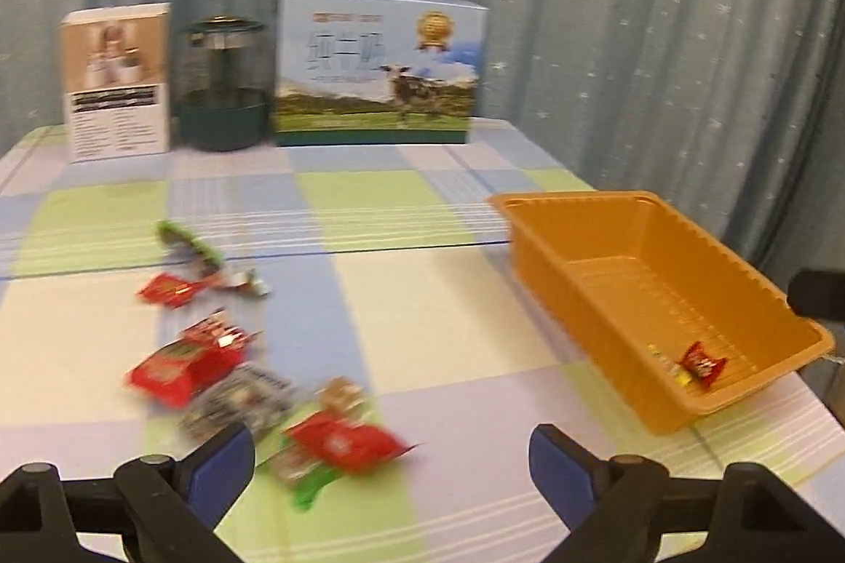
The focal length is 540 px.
Which object, the small carton @ <113, 48> or the red pouch @ <348, 445>, has more distance to the camera?
The small carton.

Could you tell me how long the red pouch @ <348, 445> is in the real world?
6.2cm.

Would the red pouch @ <348, 445> make it through a 1.1cm-wide passage? Yes or no?
No.

Find the depth of the red candy @ <186, 366>.
31.0cm.

